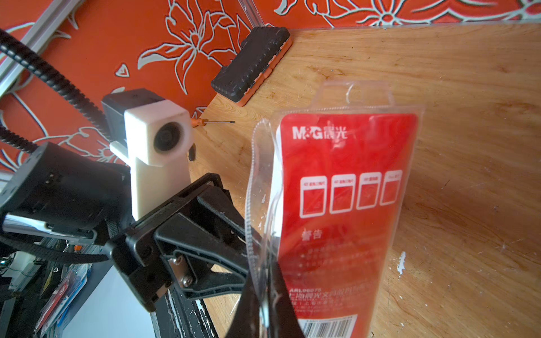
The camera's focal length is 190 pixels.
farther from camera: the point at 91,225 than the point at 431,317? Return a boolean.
False
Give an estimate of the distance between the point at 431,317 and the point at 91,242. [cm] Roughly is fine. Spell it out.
Thirty-seven centimetres
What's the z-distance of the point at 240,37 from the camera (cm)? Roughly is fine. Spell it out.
Seventy-eight centimetres
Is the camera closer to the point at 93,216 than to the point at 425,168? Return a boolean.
True
